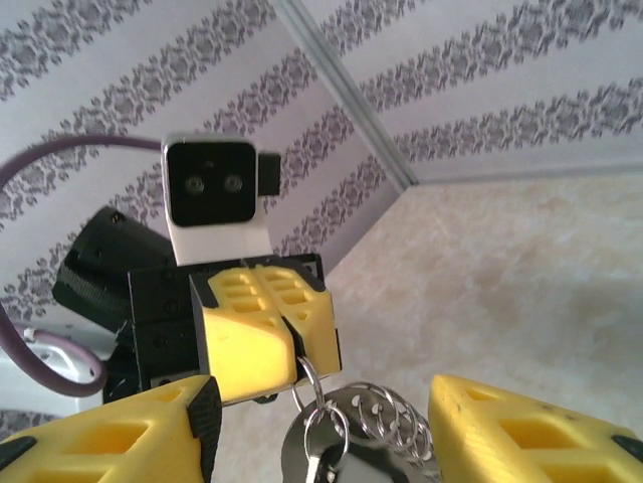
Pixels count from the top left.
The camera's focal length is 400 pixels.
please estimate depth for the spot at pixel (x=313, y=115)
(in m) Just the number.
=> 0.817
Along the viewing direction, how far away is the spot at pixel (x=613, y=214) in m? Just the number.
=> 0.461
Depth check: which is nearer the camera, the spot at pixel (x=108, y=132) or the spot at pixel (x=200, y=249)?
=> spot at pixel (x=200, y=249)
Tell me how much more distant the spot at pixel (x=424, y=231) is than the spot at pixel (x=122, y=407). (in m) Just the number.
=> 0.624
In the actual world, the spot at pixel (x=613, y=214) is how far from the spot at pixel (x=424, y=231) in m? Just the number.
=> 0.288
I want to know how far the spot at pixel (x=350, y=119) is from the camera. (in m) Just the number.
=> 0.855
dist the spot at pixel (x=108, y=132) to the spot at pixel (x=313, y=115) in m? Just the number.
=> 0.386
